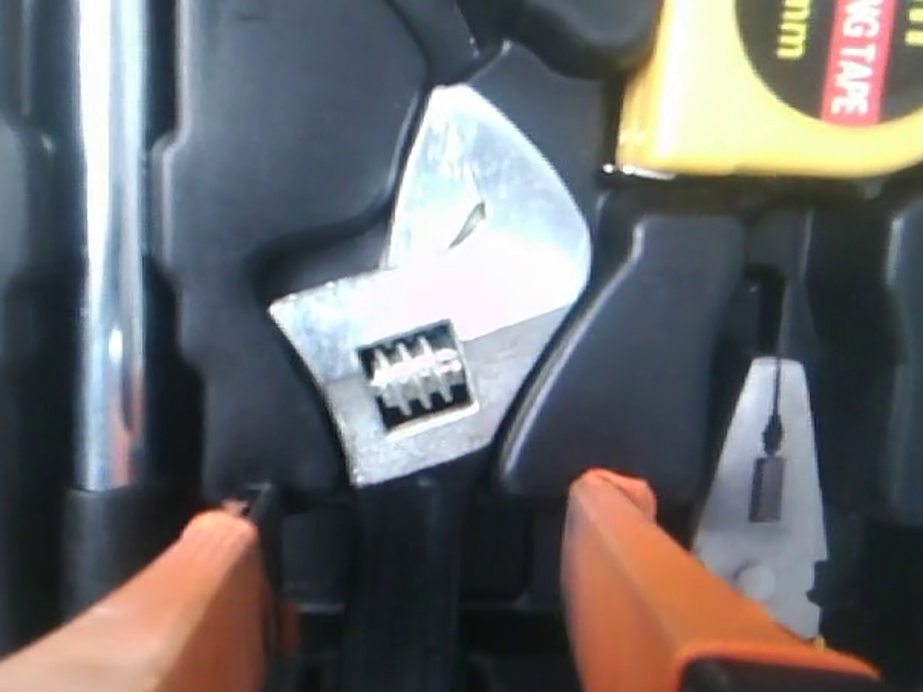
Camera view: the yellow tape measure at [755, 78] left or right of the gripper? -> For the yellow tape measure at [755, 78], it's right.
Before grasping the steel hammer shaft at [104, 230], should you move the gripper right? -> No
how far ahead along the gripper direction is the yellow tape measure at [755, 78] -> 1.4 centimeters in the pointing direction.
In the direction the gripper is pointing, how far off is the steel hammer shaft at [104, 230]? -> 0.6 centimeters ahead.
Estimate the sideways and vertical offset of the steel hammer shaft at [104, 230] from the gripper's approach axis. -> You'd move 4.6 centimeters left and 4.8 centimeters up.
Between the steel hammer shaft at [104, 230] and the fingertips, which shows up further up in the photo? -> In the photo, the steel hammer shaft at [104, 230] appears further up.
